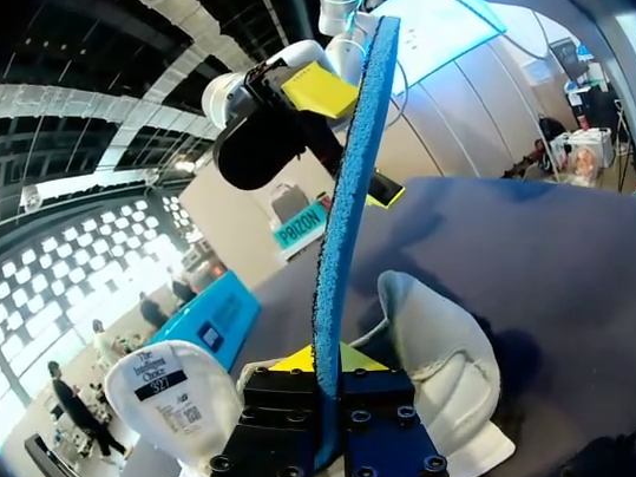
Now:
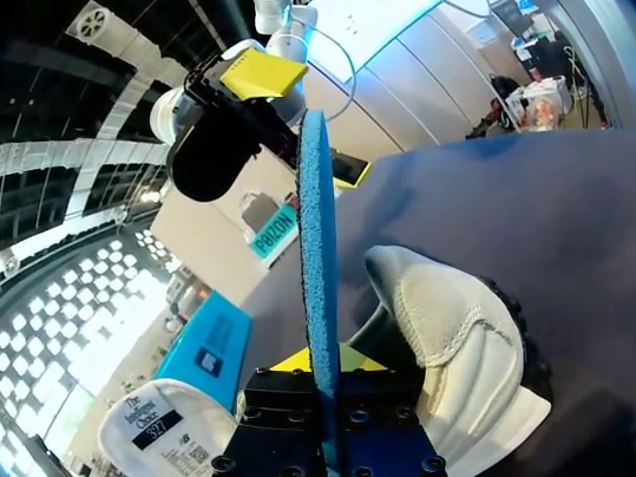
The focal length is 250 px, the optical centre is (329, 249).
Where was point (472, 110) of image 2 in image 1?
[516, 146]
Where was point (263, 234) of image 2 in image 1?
[289, 226]
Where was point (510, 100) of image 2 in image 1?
[554, 144]
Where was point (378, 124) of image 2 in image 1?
[421, 142]
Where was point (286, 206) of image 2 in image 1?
[316, 203]
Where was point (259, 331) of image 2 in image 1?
[265, 318]
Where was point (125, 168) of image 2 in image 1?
[165, 133]
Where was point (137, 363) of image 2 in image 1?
[136, 322]
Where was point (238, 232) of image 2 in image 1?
[265, 218]
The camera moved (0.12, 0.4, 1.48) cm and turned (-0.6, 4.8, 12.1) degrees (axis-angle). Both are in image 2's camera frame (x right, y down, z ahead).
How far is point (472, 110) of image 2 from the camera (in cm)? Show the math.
Same point in image 1: (516, 146)
Lens distortion: too large to triangulate
Estimated depth ~ 189.3 cm
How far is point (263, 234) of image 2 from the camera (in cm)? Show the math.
Same point in image 1: (289, 226)
Lens distortion: small
Corrected for the turn = (289, 226) rotated by (0.6, -4.8, -12.1) degrees = (263, 234)
Disparity in x = 263 - 263 = 0 px, too small to triangulate
Estimated depth ~ 167.2 cm
